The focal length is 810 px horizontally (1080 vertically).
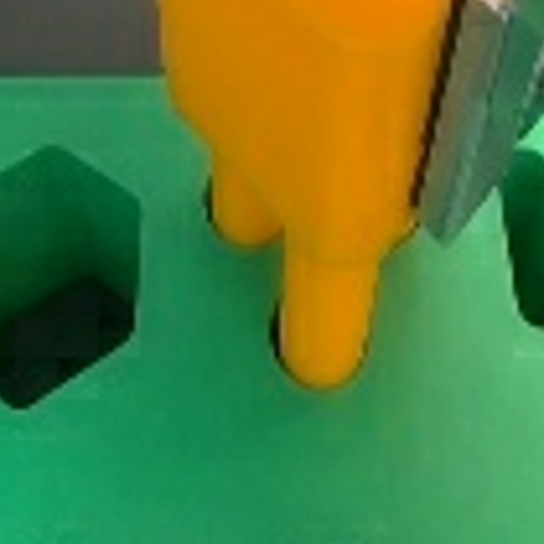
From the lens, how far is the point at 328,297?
6.36 inches

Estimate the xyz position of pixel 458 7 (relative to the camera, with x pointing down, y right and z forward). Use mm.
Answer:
(-29, 27, 118)

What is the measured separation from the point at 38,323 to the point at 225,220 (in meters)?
0.078

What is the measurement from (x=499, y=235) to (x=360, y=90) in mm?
85

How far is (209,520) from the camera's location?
6.65 inches

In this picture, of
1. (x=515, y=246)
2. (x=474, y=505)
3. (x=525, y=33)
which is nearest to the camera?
(x=525, y=33)

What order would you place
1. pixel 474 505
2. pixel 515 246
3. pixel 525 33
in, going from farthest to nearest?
1. pixel 515 246
2. pixel 474 505
3. pixel 525 33

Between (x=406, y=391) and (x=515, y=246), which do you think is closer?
(x=406, y=391)

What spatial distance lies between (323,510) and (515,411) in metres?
0.045

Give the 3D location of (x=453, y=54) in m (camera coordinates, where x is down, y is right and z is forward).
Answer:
(-0.025, 0.027, 0.122)

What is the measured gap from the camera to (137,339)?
18.4 centimetres

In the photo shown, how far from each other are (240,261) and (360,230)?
2.05 inches

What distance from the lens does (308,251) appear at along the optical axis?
15.5 cm

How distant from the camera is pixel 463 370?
0.182 m

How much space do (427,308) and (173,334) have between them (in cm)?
5.8

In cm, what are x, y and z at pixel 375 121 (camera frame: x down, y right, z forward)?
(-1.8, 1.6, 12.8)

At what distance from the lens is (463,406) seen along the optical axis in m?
0.179

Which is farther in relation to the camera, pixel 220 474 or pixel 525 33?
pixel 220 474

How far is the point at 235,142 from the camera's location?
155 millimetres

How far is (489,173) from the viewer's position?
0.132 metres

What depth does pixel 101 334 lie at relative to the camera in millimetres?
236

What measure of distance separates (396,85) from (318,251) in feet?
0.119
